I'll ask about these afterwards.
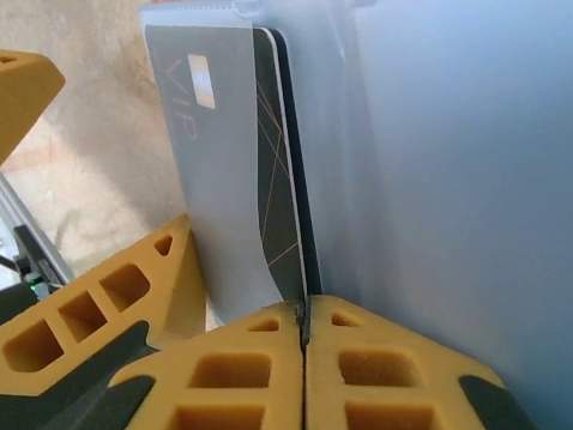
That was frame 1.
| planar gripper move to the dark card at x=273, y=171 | 0.6 cm left, 2.9 cm up |
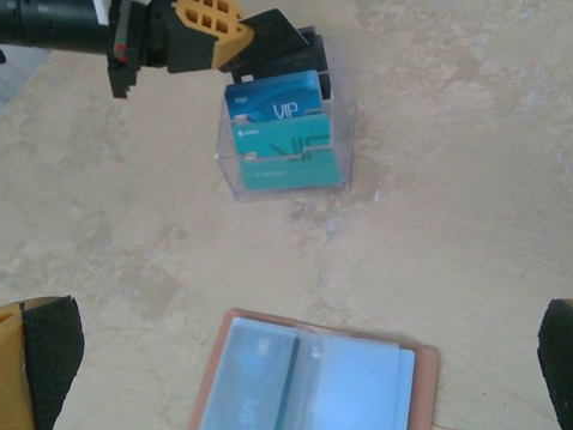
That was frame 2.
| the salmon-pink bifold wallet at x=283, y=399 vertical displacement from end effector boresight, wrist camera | 21.3 cm down |
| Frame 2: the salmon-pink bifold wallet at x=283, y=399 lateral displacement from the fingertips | 1.6 cm left |
